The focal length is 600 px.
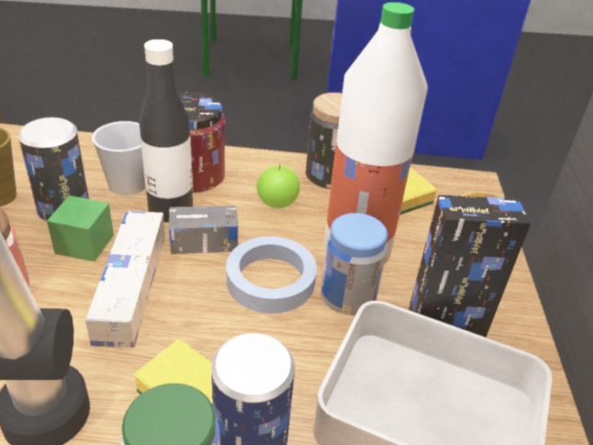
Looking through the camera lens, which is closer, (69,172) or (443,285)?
(443,285)

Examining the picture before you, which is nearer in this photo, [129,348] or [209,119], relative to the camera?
[129,348]

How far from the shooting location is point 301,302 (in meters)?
0.687

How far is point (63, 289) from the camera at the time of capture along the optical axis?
685 millimetres

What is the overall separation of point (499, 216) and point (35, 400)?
43.9 centimetres

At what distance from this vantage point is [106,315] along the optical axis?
1.990 feet

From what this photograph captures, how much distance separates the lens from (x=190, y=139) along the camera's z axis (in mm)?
782

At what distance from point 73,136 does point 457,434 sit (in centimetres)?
53.8

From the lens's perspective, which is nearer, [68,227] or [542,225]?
[68,227]

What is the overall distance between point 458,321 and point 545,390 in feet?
0.356

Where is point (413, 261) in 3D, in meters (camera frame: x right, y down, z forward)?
(0.148, 0.049, 0.763)

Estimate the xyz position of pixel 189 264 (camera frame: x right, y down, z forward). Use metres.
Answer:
(-0.129, 0.051, 0.730)

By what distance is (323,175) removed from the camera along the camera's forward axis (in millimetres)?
854

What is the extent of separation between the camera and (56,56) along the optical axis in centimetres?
261.9

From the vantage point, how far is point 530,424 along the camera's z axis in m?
0.578

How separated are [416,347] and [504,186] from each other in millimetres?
1561

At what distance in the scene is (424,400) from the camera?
597mm
